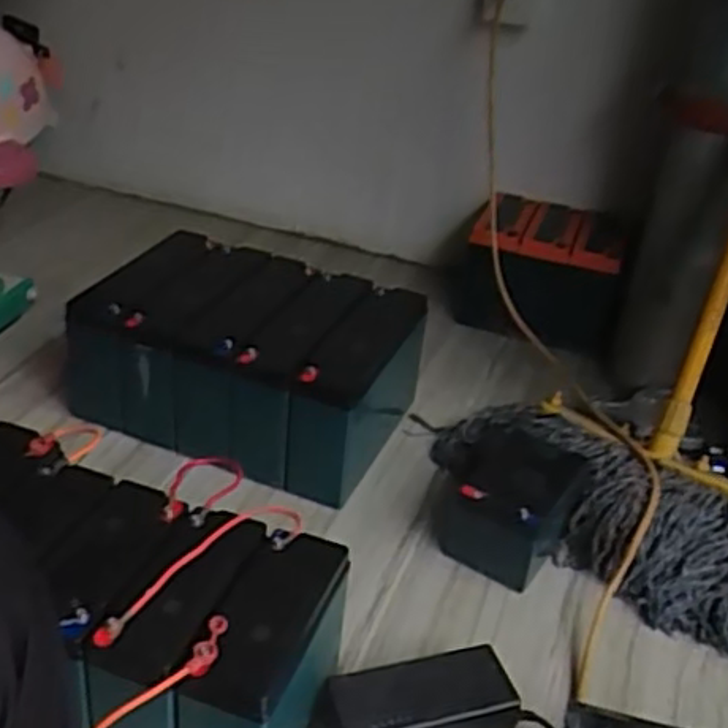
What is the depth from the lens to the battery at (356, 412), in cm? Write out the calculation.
Opposite edges: (416, 293), (294, 495)
Actual size across the view ≈ 30.3 cm
Size in pixels = sqrt((416 - 294)^2 + (495 - 293)^2) = 236 px
Focal length ≈ 910 px
Depth = focal length * actual size / size in pixels = 910 * 30.3 / 236 = 116.8 cm
